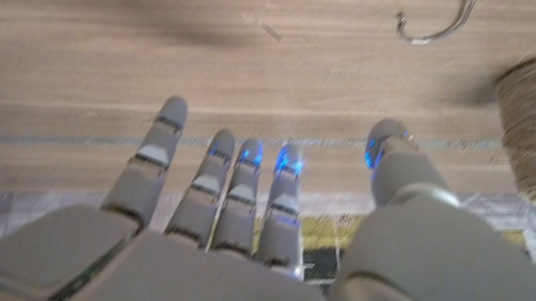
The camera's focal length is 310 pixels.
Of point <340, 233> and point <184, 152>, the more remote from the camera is point <340, 233>.
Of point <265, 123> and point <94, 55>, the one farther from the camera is point <265, 123>.
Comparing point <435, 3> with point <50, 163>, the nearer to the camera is point <435, 3>.
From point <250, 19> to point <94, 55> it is 131mm.
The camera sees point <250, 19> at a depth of 226mm.
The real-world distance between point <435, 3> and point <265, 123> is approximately 199mm.
